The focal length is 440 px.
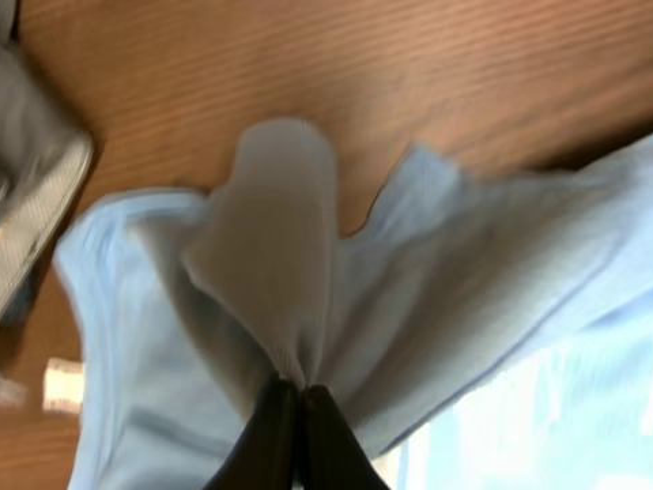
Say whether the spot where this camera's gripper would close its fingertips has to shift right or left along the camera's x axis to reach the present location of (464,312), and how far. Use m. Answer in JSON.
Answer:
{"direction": "right", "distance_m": 0.071}

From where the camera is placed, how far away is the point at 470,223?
217mm

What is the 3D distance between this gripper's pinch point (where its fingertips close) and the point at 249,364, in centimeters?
12.7

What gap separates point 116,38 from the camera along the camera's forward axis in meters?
0.206

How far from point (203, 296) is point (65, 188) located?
0.271 feet

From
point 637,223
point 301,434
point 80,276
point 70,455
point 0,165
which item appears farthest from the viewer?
point 70,455

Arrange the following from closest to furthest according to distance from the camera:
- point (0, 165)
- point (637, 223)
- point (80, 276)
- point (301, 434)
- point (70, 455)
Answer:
point (301, 434) → point (0, 165) → point (637, 223) → point (80, 276) → point (70, 455)

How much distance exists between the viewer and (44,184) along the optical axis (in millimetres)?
195

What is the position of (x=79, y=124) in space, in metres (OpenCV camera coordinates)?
(-0.125, -0.061, 0.216)

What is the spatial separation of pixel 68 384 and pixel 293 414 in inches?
9.10

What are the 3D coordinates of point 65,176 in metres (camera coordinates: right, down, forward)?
(-0.122, -0.032, 0.200)

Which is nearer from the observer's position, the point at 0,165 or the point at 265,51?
the point at 0,165

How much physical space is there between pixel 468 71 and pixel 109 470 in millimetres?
294

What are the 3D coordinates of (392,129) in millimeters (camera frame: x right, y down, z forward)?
(31, -54, 211)

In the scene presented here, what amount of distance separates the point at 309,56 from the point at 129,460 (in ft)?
0.806

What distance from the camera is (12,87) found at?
173mm

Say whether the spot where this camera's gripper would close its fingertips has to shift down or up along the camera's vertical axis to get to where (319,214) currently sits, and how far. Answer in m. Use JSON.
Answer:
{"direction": "up", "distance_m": 0.049}

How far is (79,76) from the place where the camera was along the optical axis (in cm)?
21.1

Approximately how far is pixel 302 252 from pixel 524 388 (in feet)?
0.437

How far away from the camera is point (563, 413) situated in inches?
9.22

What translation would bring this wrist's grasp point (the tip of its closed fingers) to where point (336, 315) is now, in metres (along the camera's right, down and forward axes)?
(0.011, 0.001, 0.125)

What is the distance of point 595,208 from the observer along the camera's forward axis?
0.668 feet

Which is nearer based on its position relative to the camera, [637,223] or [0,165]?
[0,165]

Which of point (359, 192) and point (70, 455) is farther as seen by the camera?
point (70, 455)

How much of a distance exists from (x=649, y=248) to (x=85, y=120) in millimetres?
276

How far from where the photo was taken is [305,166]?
21.5 cm

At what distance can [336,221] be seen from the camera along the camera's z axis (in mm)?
222
